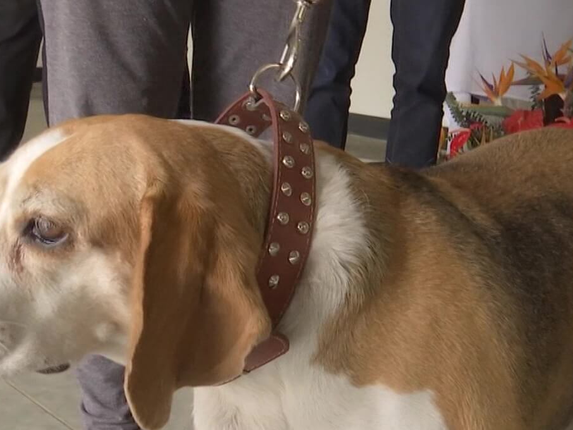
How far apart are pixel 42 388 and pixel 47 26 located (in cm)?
87

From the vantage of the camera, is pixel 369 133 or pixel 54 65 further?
pixel 369 133

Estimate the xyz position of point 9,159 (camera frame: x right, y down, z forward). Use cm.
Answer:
(-31, -6, 97)

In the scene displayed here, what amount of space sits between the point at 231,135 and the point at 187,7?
0.45m

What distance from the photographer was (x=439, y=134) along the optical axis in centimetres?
251

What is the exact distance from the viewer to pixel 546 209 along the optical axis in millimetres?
1145

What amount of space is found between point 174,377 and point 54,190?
217mm

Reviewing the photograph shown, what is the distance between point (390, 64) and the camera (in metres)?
5.62

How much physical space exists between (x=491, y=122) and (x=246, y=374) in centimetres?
234

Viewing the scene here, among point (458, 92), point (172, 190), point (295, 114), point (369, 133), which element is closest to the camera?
point (172, 190)

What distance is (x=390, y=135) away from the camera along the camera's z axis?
99.9 inches

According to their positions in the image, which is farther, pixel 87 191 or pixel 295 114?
pixel 295 114

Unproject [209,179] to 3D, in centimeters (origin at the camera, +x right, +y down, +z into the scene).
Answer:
(-8, -3, 85)

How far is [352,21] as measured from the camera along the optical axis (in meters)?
2.46

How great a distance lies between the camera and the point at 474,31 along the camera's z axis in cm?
325

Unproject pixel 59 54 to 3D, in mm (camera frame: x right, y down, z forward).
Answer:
(-334, -235, 1292)

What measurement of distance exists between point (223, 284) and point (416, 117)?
169 cm

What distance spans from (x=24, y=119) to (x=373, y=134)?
2938 millimetres

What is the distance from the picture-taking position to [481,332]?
92 cm

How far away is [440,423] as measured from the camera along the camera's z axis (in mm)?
885

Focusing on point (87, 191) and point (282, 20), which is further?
point (282, 20)

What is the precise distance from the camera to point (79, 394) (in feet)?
6.10

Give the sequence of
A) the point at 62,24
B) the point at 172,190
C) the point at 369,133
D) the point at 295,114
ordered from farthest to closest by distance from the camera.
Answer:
the point at 369,133
the point at 62,24
the point at 295,114
the point at 172,190
